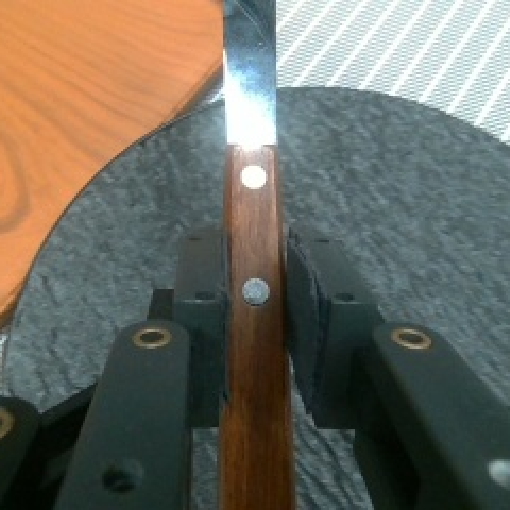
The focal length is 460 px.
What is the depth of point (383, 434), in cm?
6.7
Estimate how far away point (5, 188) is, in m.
0.193
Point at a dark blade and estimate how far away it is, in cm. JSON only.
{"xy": [245, 109], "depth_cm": 10.0}
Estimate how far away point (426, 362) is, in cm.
6.6
